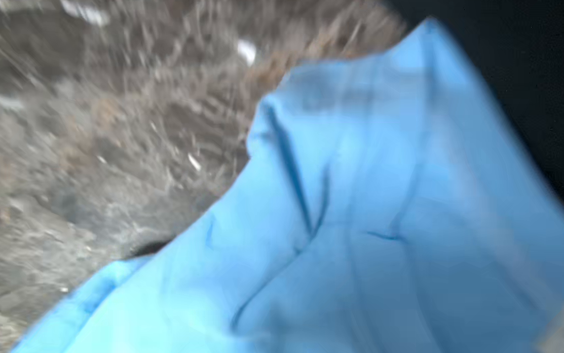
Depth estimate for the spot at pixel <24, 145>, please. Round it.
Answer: Around 14cm.
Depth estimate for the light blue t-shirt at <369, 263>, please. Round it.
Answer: Around 12cm.
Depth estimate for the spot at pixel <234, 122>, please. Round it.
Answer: Around 13cm.
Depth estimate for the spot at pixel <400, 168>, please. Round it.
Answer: Around 12cm.
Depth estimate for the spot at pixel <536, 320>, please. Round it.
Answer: Around 11cm.
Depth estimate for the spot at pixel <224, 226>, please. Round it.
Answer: Around 12cm.
